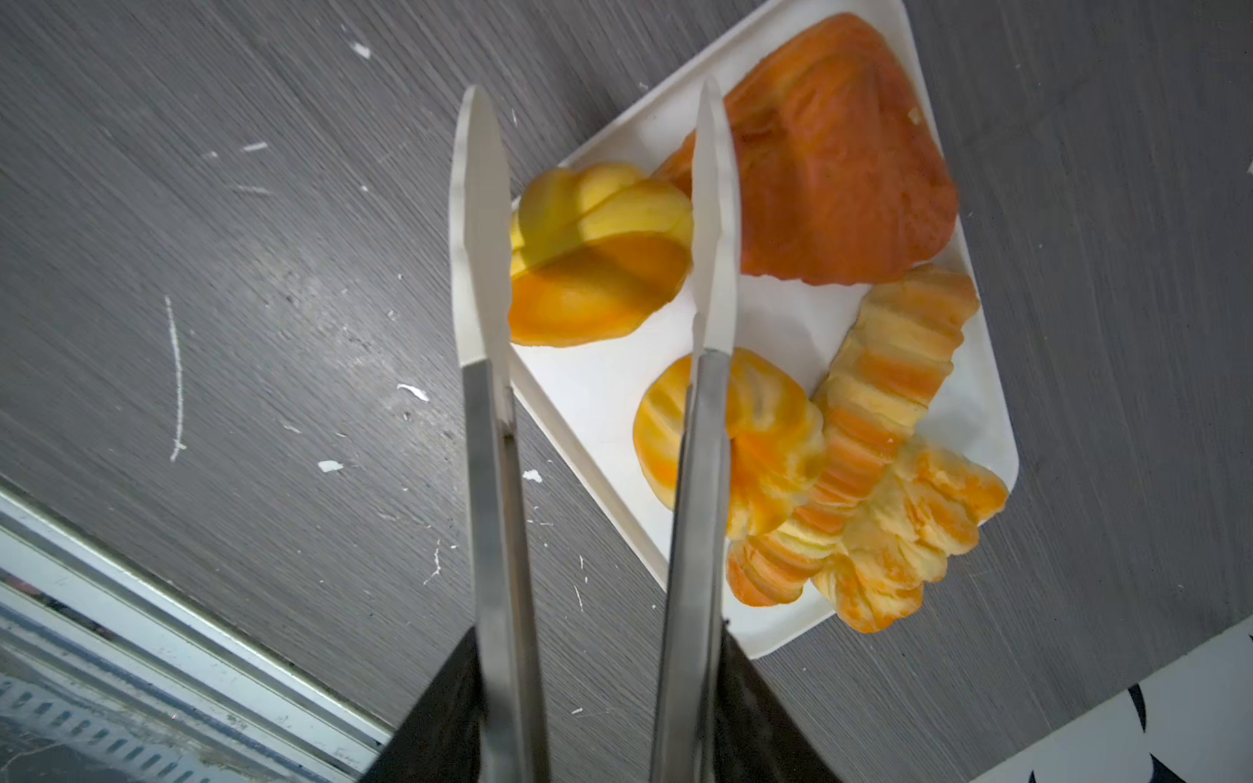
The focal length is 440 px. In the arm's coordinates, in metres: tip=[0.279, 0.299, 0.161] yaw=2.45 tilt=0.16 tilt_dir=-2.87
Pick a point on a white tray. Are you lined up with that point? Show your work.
White tray: pixel (581, 387)
Spot straight below the gripper: (568, 403)
Error right in the picture ≈ 0.007 m
Error up in the picture ≈ 0.007 m
Picture right, in the arm's axes = (cos(yaw), sin(yaw)) = (cos(2.45), sin(2.45)) = (-0.770, 0.638)
Picture up, in the arm's axes = (-sin(yaw), cos(yaw)) = (-0.638, -0.770)
Move = error right · picture right + error up · picture up = 0.007 · (-0.770, 0.638) + 0.007 · (-0.638, -0.770) = (-0.010, -0.001) m
Target = tip + move = (0.279, 0.299) + (-0.010, -0.001) = (0.269, 0.298) m
Distance to move = √((-0.010)² + (-0.001)²) = 0.010 m
Lined up (within 0.02 m)? 0.010 < 0.02, so yes
